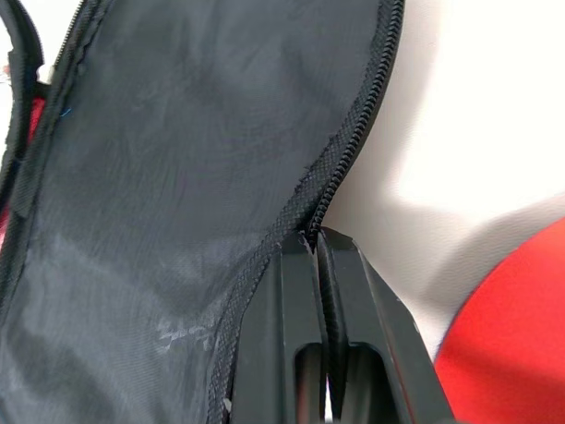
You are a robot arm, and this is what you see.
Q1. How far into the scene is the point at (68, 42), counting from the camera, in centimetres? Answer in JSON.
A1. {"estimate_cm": 17.7}

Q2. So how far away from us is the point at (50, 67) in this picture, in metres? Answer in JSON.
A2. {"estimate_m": 0.182}

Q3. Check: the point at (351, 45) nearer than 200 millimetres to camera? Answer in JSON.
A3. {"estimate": true}

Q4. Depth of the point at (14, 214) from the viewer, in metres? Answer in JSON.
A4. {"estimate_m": 0.166}

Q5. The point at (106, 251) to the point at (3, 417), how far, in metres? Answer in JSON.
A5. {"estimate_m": 0.089}

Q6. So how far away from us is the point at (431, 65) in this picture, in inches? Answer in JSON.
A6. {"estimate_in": 4.4}

